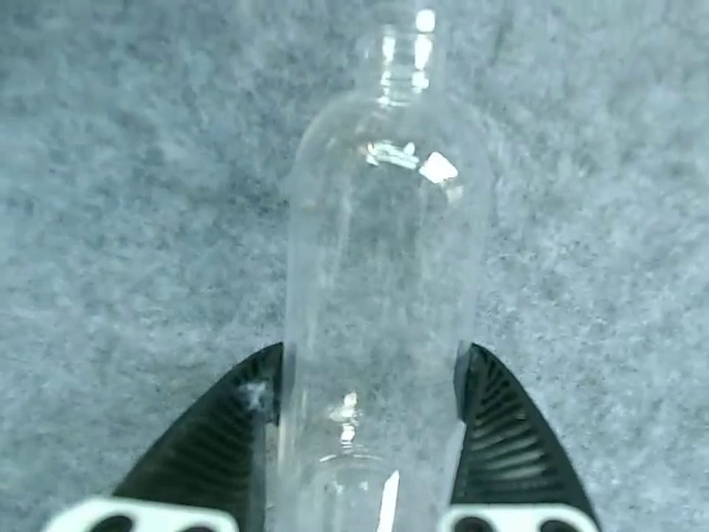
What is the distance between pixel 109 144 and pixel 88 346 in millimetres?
50

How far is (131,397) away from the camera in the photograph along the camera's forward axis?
13.0cm

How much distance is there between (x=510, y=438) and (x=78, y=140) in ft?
0.362

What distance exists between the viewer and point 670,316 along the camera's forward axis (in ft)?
0.482

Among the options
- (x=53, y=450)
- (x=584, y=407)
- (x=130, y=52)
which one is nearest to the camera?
(x=130, y=52)

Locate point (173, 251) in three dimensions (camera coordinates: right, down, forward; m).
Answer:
(-0.047, -0.004, 0.121)

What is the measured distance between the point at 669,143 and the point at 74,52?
146 mm

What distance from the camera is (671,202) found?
13.8 cm

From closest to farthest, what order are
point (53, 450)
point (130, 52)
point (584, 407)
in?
point (130, 52), point (53, 450), point (584, 407)

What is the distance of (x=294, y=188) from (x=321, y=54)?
0.031m

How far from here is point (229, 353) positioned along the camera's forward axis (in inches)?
5.14

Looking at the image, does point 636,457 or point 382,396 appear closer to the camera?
point 382,396

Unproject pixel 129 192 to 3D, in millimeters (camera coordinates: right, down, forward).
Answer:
(-55, -17, 116)

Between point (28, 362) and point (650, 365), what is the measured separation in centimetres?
17.1

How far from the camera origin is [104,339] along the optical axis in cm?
12.5

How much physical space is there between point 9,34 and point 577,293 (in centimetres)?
15.0

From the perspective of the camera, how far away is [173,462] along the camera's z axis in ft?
0.270

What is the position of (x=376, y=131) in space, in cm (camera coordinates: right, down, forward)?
(0.2, -3.1, 11.5)

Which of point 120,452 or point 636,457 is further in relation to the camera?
point 636,457

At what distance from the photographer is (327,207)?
0.120 m

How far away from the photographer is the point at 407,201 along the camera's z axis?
12.0cm

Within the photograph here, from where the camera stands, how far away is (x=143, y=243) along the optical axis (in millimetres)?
120
